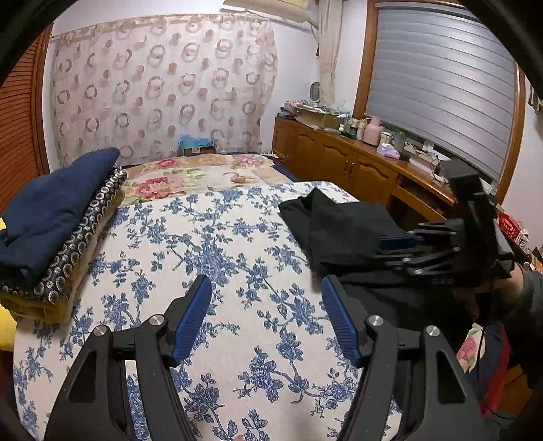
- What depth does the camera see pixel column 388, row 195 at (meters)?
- 1.156 m.
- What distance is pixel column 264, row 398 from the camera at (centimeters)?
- 13.2 cm.
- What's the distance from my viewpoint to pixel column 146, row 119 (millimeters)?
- 1479 mm.
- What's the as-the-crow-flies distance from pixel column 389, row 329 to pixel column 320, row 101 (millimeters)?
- 2258 mm.
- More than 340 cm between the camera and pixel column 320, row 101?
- No.
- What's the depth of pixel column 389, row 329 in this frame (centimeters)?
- 6.4 cm.
